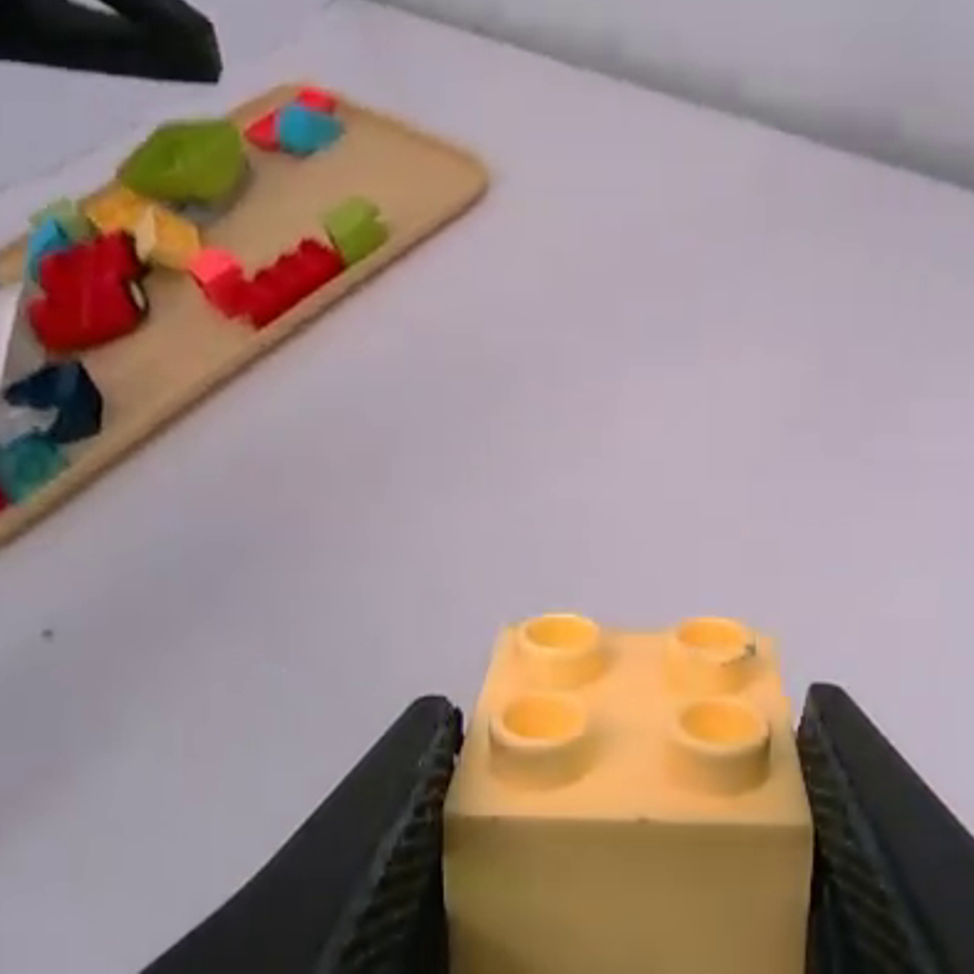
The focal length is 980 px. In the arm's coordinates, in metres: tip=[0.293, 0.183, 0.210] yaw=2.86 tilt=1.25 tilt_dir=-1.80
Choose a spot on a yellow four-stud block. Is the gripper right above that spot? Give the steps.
Yellow four-stud block: pixel (628, 886)
Going straight down, the gripper lands at: (632, 746)
Gap right in the image ~ 0.001 m
Gap up in the image ~ -0.014 m
Image right, in the arm's axes = (cos(yaw), sin(yaw)) = (cos(2.86), sin(2.86)) = (-0.961, 0.278)
Image up, in the arm's axes = (-sin(yaw), cos(yaw)) = (-0.278, -0.961)
Move = gap right * image right + gap up * image up = 0.001 * (-0.961, 0.278) + (-0.014) * (-0.278, -0.961) = (0.003, 0.014) m
Target = tip + move = (0.293, 0.183) + (0.003, 0.014) = (0.296, 0.197) m
Distance to move = sqrt(0.003**2 + 0.014**2) = 0.014 m
Lined up (within 0.02 m)? 0.014 < 0.02, so yes
